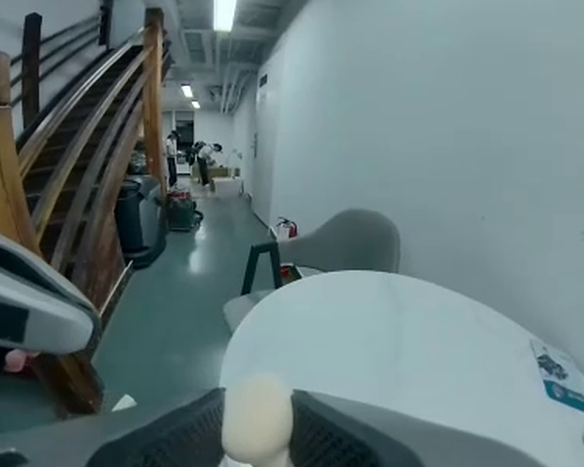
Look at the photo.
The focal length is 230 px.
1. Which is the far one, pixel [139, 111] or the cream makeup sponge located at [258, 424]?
Pixel [139, 111].
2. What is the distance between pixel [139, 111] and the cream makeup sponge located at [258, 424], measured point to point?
Around 2649 mm.
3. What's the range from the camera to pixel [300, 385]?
Around 225 mm.
